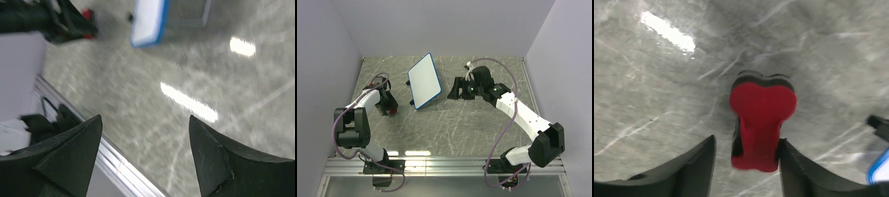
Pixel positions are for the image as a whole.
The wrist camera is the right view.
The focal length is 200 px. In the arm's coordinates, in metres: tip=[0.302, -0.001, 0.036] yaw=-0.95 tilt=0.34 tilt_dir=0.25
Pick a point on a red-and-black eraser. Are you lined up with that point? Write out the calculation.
Red-and-black eraser: pixel (761, 117)
Where the gripper would land: (747, 142)
Error right in the image: about 0.008 m
Error up in the image: about 0.031 m
Image right, in the arm's axes = (cos(yaw), sin(yaw)) = (cos(-0.95), sin(-0.95)) = (0.582, -0.813)
Image up, in the arm's axes = (-sin(yaw), cos(yaw)) = (0.813, 0.582)
Move = error right * image right + error up * image up = 0.008 * (0.582, -0.813) + 0.031 * (0.813, 0.582) = (0.030, 0.012) m
Goal = tip + move = (0.302, -0.001) + (0.030, 0.012) = (0.332, 0.011) m
Distance to move = sqrt(0.030^2 + 0.012^2) = 0.032 m
Lined up (within 0.02 m)? 0.032 >= 0.02, so no
